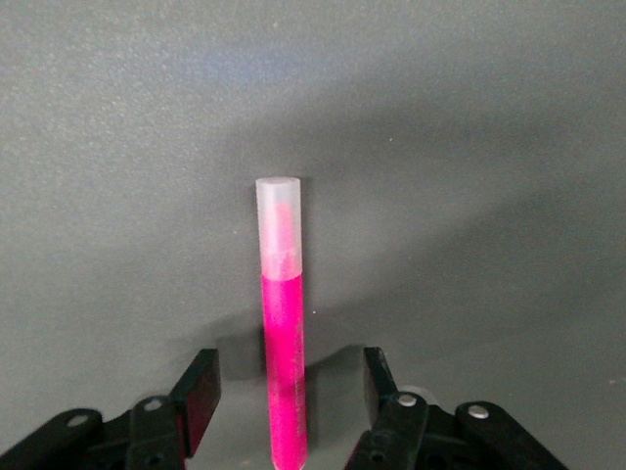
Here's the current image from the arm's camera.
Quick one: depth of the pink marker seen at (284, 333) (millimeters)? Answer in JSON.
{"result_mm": 147}

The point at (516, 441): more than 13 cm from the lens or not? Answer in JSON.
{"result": false}

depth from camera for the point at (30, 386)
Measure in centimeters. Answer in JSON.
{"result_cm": 16.3}

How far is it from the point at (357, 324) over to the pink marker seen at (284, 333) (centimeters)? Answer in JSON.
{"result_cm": 3.3}

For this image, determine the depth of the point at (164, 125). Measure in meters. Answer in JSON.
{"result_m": 0.133}

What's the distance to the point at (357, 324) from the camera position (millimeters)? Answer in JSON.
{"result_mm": 161}

